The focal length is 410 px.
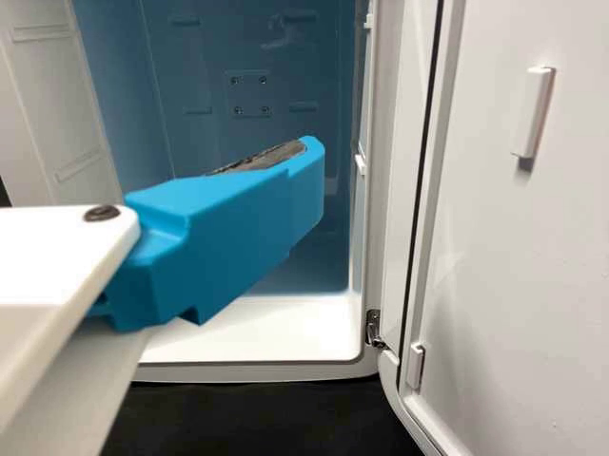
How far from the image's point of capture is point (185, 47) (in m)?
0.42

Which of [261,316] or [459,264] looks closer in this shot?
[459,264]

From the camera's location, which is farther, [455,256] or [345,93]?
[345,93]

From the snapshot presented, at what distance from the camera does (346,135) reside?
1.490 feet

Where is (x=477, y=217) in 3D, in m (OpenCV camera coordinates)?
(0.087, -0.006, 0.206)

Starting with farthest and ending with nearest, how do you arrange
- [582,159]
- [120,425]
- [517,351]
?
[120,425], [517,351], [582,159]

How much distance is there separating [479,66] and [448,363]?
167 millimetres

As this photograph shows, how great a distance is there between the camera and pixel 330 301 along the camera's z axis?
404 millimetres

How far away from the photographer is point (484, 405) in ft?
0.75

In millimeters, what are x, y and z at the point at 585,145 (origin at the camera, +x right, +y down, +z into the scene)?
(103, -30, 151)

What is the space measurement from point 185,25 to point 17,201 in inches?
9.17

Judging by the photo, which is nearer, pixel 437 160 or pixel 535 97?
pixel 535 97

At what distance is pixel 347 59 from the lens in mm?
422

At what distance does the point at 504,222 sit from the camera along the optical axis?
19.1 cm

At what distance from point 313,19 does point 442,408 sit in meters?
0.36

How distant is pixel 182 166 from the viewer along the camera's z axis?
48.6 cm

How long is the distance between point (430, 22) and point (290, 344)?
0.26 metres

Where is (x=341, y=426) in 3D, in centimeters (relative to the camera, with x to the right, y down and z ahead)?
(3.1, 15.1, 31.8)

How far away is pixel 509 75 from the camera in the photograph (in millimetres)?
175

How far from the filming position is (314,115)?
17.77 inches

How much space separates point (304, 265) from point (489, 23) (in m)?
0.32

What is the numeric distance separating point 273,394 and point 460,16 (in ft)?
0.98

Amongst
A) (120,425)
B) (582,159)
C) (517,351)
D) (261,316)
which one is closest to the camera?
(582,159)
